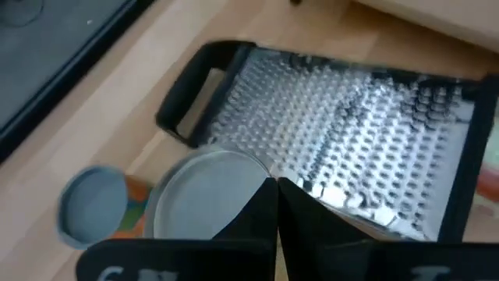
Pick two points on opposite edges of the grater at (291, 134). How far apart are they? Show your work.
Physical size ≈ 23.6 cm
Endpoints: (158, 112), (476, 165)
Size in the image = √((476 − 158)² + (165 − 112)²) = 322 px
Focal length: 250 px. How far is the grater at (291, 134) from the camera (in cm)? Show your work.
Distance from the camera = focal length × physical size / size in the image = 250 × 23.6 / 322 = 18.3 cm
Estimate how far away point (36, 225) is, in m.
0.26
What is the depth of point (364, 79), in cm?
18.0
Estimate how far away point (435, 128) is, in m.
0.15
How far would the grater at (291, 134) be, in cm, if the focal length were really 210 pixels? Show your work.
Distance from the camera = focal length × physical size / size in the image = 210 × 23.6 / 322 = 15.4 cm
